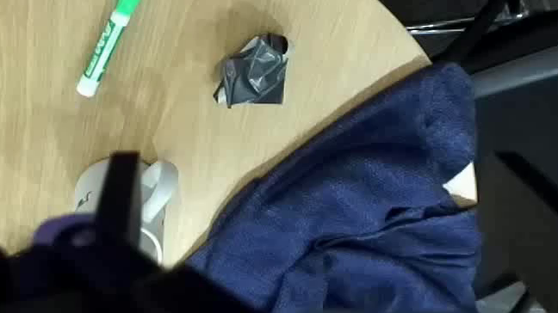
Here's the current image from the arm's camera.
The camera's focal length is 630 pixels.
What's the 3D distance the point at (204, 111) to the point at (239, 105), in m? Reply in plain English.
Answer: Between the point at (204, 111) and the point at (239, 105), the distance is 0.037 meters.
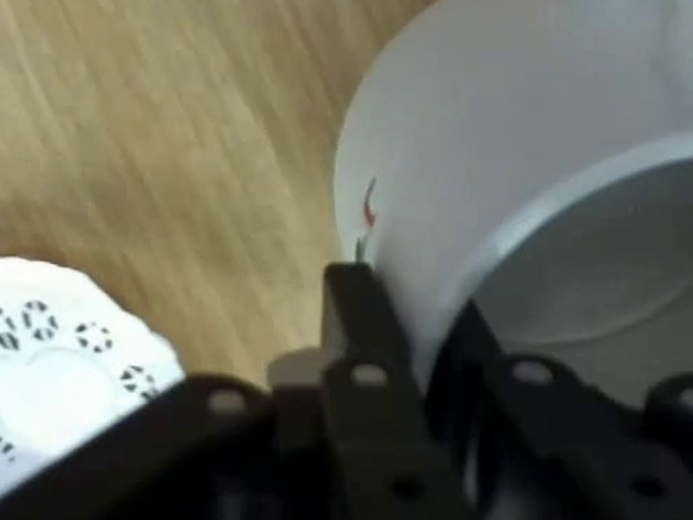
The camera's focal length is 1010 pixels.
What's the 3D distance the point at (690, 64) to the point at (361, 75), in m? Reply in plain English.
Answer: Between the point at (690, 64) and the point at (361, 75), the distance is 0.108 meters.
